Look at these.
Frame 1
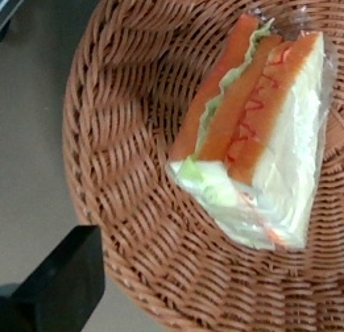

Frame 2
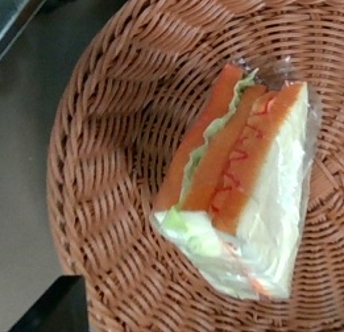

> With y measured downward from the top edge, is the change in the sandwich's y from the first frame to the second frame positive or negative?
positive
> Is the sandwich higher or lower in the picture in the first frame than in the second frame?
higher
